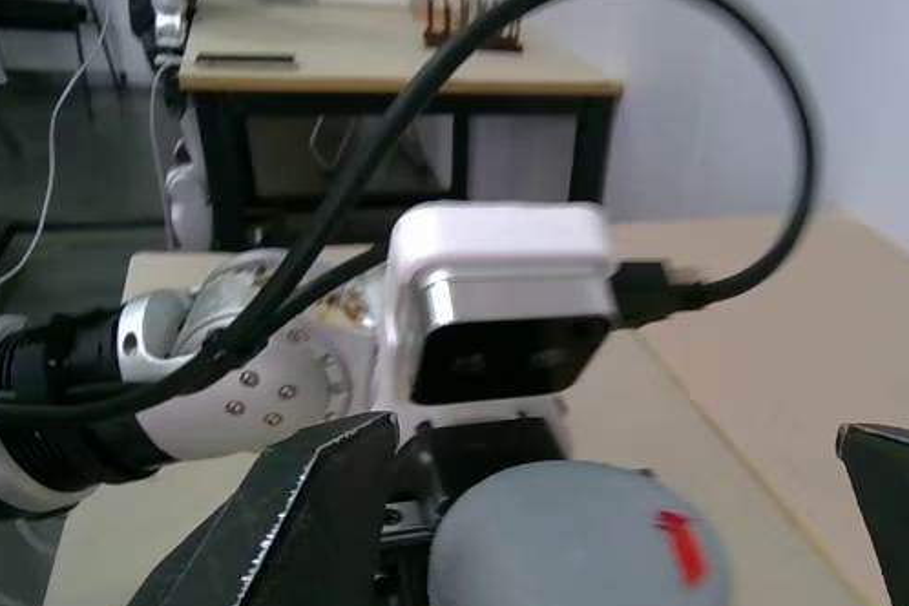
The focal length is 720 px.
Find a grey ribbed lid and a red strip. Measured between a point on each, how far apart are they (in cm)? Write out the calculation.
Grey ribbed lid: at (570, 603), depth ≈ 11.4 cm
Red strip: at (685, 544), depth ≈ 12.6 cm
Difference across the image ≈ 2.1 cm
Depth difference = 12.6 - 11.4 = 1.2 cm
Distance = √(difference across the image² + depth difference²) = √(2.1² + 1.2²) = 2.4 cm
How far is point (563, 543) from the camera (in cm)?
12.3
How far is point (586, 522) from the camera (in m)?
0.128
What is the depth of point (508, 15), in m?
0.158
